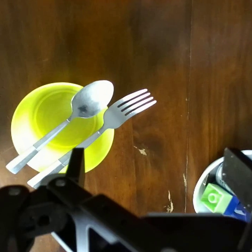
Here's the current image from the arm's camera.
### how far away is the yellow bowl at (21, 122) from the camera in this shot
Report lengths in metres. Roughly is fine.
roughly 0.31 m

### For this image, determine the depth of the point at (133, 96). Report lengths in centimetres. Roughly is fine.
roughly 29 cm

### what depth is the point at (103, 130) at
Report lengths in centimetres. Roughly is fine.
roughly 30 cm

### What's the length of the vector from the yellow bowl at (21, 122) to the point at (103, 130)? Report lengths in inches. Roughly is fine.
roughly 4 in

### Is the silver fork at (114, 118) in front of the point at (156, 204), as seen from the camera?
yes

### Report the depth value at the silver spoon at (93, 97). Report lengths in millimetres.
roughly 273 mm

